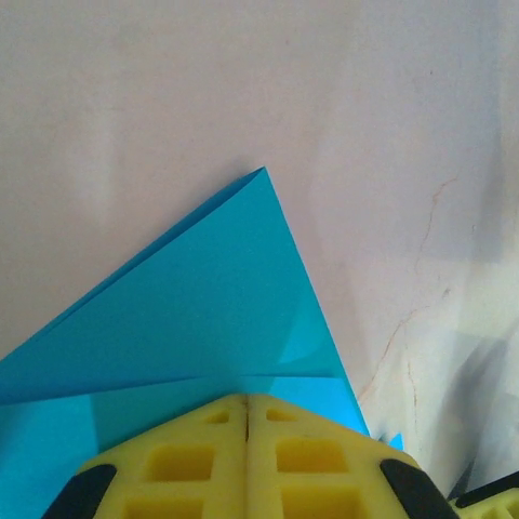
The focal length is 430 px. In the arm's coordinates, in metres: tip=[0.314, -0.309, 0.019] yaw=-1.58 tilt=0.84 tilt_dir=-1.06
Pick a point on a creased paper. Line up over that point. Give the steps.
Creased paper: pixel (198, 304)
Where the gripper would land: (236, 412)
Error right in the image ≈ -0.012 m
Error up in the image ≈ 0.027 m
Image right, in the arm's axes = (cos(yaw), sin(yaw)) = (cos(-1.58), sin(-1.58)) = (-0.009, -1.000)
Image up, in the arm's axes = (-sin(yaw), cos(yaw)) = (1.000, -0.009)
Move = error right × image right + error up × image up = -0.012 × (-0.009, -1.000) + 0.027 × (1.000, -0.009) = (0.027, 0.012) m
Target = tip + move = (0.314, -0.309) + (0.027, 0.012) = (0.341, -0.297) m
Length of the move = √(0.027² + 0.012²) = 0.030 m
Lined up before moving (within 0.02 m)? 0.030 ≥ 0.02, so no
